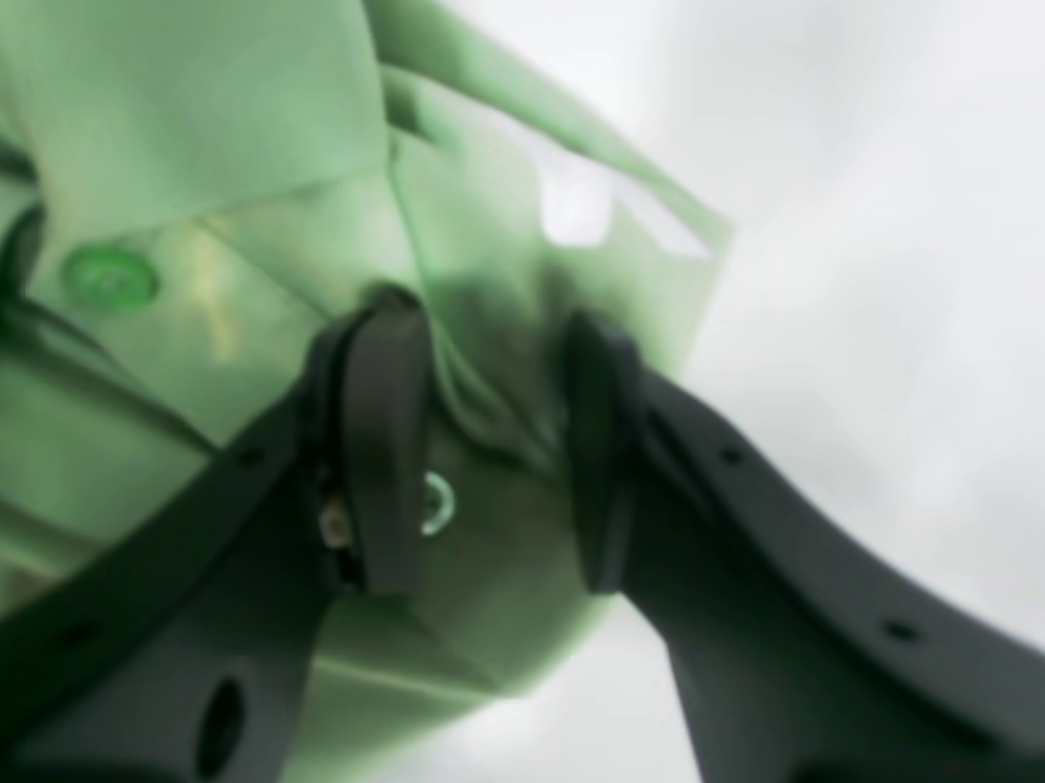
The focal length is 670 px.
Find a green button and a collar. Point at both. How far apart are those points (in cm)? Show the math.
Green button: pixel (108, 279), depth ≈ 11.7 cm
Collar: pixel (201, 136), depth ≈ 11.4 cm
Gap in the image plane ≈ 3.0 cm
Depth gap = 11.7 - 11.4 = 0.3 cm
Straight-line distance = √(gap in the image plane² + depth gap²) = √(3.0² + 0.3²) = 3.0 cm
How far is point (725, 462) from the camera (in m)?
0.079
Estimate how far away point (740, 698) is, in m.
0.069
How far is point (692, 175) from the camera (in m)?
0.128
